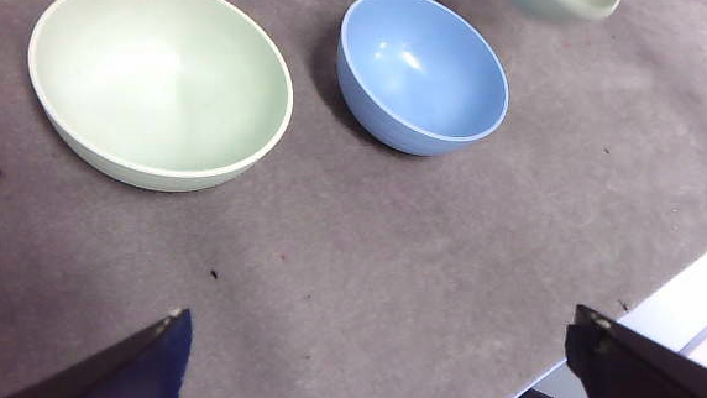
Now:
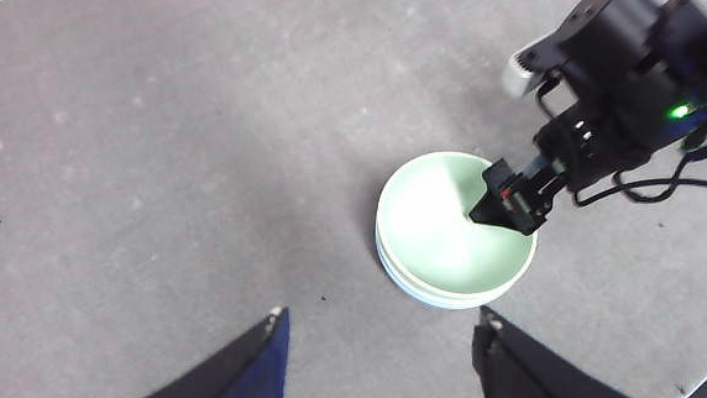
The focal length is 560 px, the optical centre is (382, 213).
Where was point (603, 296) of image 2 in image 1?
[553, 199]
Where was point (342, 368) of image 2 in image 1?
[257, 196]
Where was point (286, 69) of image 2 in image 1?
out of view
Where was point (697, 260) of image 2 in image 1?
[635, 191]
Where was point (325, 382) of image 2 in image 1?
[231, 206]
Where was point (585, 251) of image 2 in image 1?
[538, 153]
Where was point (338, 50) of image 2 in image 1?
out of view
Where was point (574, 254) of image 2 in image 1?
[527, 152]
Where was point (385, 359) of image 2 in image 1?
[314, 199]
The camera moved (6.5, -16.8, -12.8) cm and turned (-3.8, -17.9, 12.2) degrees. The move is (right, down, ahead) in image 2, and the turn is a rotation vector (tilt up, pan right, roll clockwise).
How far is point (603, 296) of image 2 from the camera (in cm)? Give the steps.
Match in image 1: (553, 199)
Lens distortion: small
Without the rotation = (553, 199) rotated by (3.8, 17.9, -12.2) degrees = (760, 93)
Parallax in y = 93 - 296 = -203 px
Pixels from centre = 93 - 213 = -120 px
Depth = (focal length * move down - pixels from centre * move ahead) / parallax = (560 * (-16.8) - (-120) * (-12.8)) / (-203) = (-9408 - 1536) / (-203) = -10944 / (-203) = 53.9 cm
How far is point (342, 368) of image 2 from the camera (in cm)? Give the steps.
Match in image 1: (257, 196)
Lens distortion: small
Without the rotation = (257, 196) rotated by (3.8, 17.9, -12.2) degrees = (428, 167)
Parallax in y = 167 - 368 = -201 px
Pixels from centre = 167 - 213 = -46 px
Depth = (focal length * move down - pixels from centre * move ahead) / parallax = (560 * (-16.8) - (-46) * (-12.8)) / (-201) = (-9408 - 588.8) / (-201) = -9996.8 / (-201) = 49.7 cm
